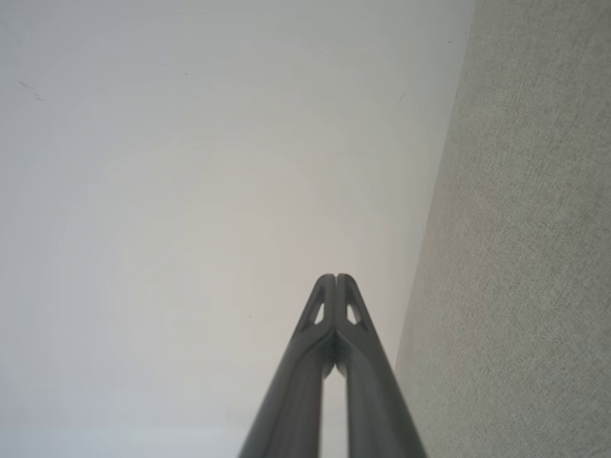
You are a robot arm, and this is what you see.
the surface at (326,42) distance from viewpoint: 0.487 meters
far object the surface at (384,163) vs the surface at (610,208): the surface at (384,163)
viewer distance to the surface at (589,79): 0.137 meters
